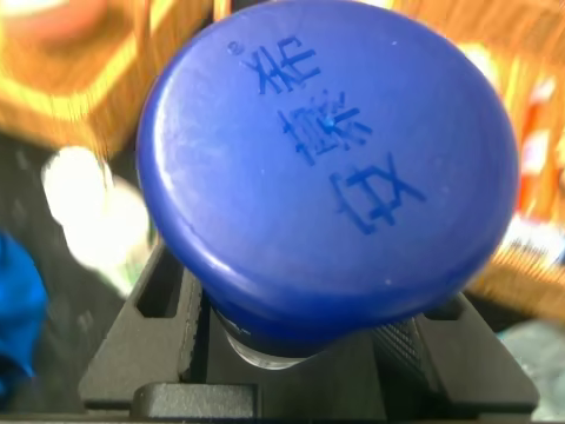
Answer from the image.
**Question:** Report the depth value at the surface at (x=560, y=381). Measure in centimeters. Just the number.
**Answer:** 29.7

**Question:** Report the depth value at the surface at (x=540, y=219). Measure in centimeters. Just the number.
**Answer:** 33.4

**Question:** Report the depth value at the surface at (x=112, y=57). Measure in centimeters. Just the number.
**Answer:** 40.4

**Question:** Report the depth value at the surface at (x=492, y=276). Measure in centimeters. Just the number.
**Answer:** 29.2

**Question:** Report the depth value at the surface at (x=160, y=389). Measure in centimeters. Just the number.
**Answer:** 7.0

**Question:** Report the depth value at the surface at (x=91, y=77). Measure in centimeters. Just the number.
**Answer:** 39.0

